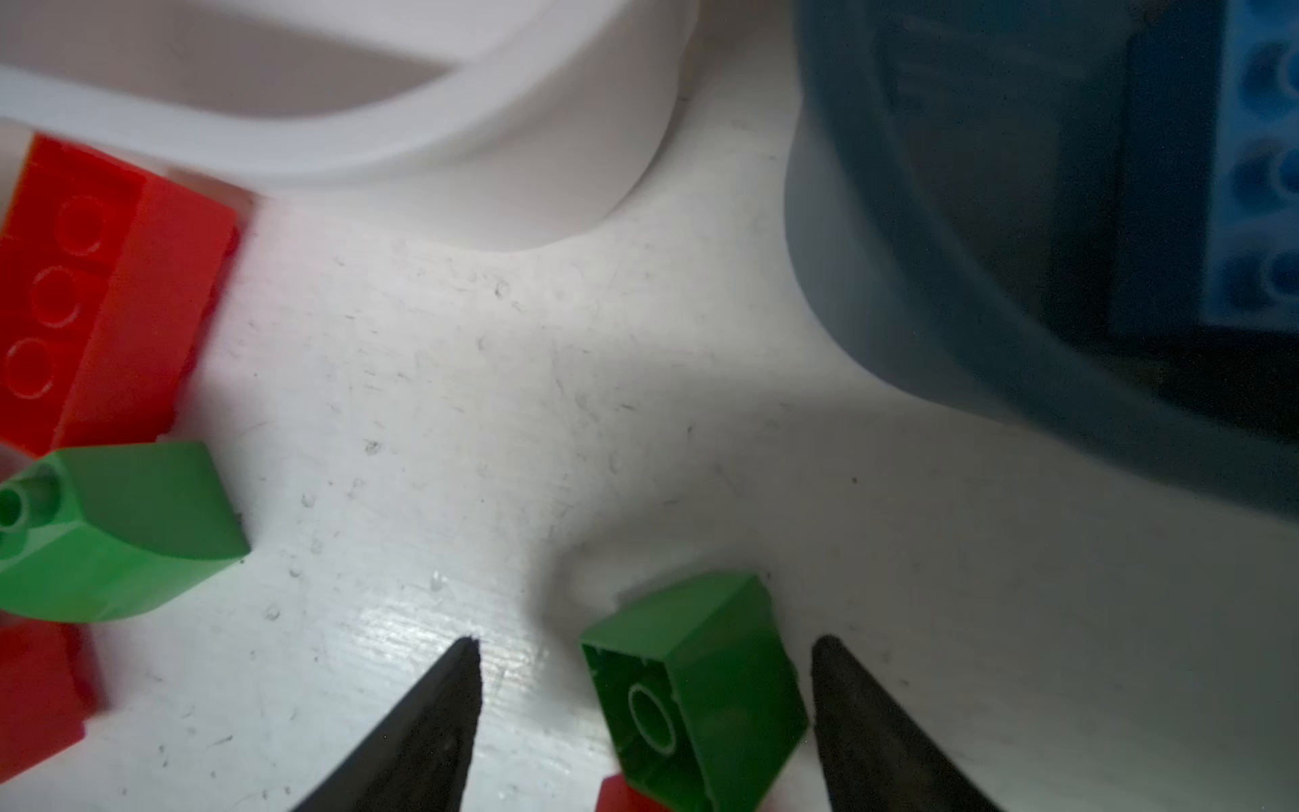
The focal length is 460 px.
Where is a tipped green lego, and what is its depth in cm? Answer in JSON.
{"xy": [692, 689], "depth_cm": 7.9}
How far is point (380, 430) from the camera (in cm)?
11.6
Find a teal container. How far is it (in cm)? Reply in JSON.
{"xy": [985, 281], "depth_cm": 4.2}
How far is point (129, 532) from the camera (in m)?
0.097
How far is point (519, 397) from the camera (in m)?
0.113
